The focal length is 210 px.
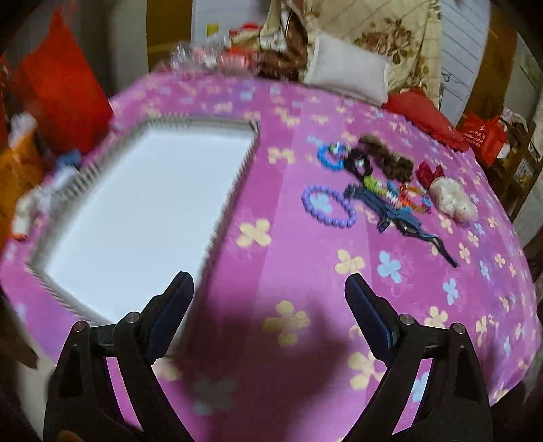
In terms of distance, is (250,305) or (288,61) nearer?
(250,305)

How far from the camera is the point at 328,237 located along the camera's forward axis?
0.740 ft

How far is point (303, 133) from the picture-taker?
1.218 ft

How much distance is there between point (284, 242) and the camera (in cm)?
21.6

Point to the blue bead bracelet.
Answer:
(327, 157)

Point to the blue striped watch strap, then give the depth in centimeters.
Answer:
[390,212], 25.0 centimeters

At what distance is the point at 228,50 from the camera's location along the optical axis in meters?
0.708

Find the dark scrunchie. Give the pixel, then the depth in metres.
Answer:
[357,163], 0.320 metres

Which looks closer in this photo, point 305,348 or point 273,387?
point 273,387

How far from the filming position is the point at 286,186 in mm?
270

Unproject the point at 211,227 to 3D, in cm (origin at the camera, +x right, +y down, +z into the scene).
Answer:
(-6.0, 0.6, 21.3)

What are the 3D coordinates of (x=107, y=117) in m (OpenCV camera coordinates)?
(-0.332, -0.216, 0.295)

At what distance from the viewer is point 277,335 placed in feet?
0.514

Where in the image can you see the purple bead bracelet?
[328, 207]

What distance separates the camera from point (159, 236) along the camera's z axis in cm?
19.9

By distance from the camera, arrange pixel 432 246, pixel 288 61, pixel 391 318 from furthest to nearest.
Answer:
pixel 288 61 → pixel 432 246 → pixel 391 318

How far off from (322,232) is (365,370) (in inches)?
6.06

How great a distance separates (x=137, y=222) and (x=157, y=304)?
0.546 feet

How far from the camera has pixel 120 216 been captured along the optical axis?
8.19 inches

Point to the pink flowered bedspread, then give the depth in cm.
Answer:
(288,340), 15.5 cm

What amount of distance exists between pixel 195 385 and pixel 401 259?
10.02 inches

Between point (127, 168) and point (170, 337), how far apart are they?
0.286 m
